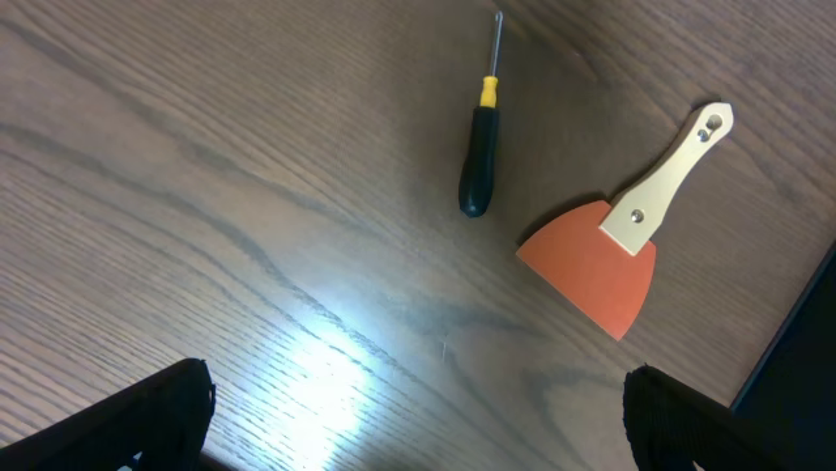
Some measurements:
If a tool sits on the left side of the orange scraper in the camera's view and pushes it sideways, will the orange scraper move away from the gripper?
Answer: yes
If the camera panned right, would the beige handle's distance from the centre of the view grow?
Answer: no
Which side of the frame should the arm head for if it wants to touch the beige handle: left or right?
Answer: right
